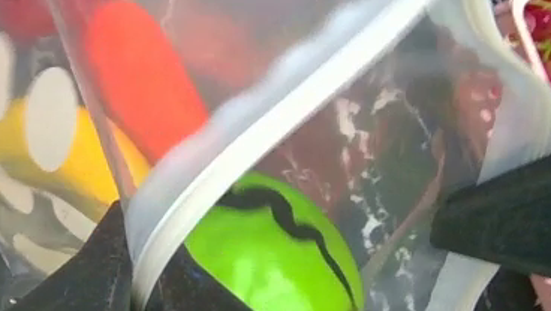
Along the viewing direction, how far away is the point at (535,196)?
16.1 cm
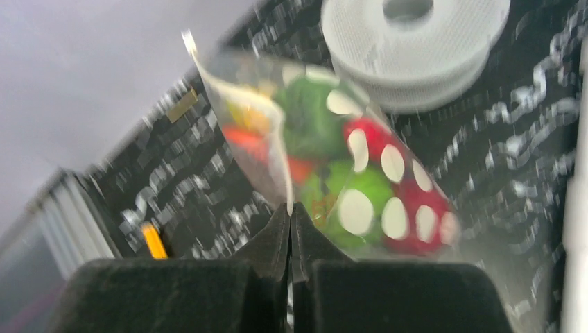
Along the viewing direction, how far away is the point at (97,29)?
39.5 cm
